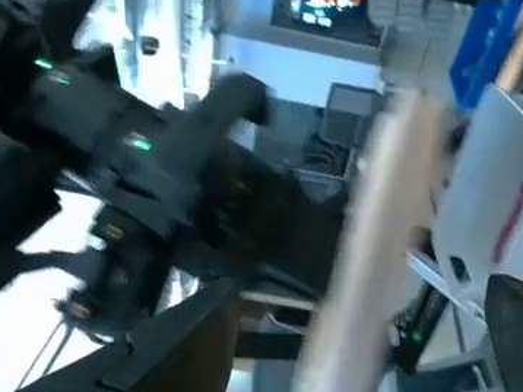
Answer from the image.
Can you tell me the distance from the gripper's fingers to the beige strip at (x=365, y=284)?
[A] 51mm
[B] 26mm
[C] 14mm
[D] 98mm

[B]

